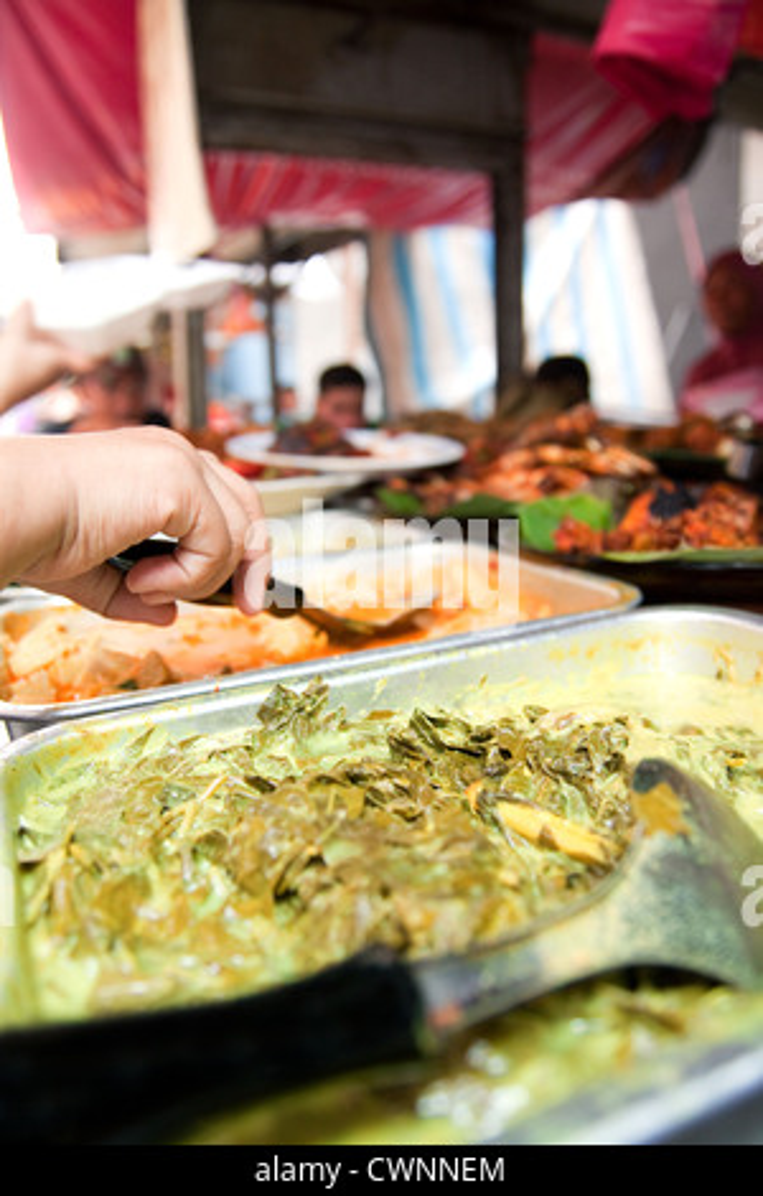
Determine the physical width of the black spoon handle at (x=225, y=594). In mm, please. Approximately 18 millimeters.
